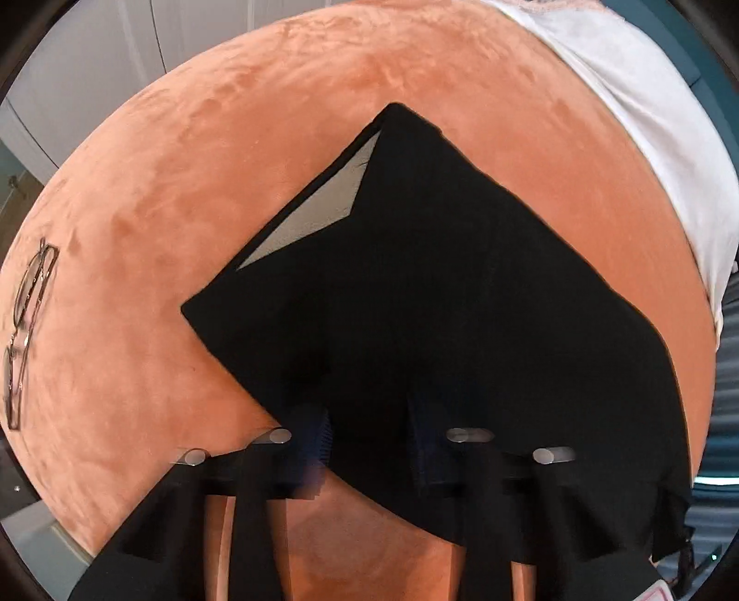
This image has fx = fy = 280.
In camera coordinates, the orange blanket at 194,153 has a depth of 14cm.
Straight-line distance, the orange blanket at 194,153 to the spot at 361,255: 13cm.
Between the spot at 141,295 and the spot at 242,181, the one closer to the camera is the spot at 141,295.
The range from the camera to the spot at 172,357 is 12cm.
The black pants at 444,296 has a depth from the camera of 15cm.
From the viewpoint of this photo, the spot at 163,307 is 12cm away.
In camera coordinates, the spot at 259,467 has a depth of 7cm.
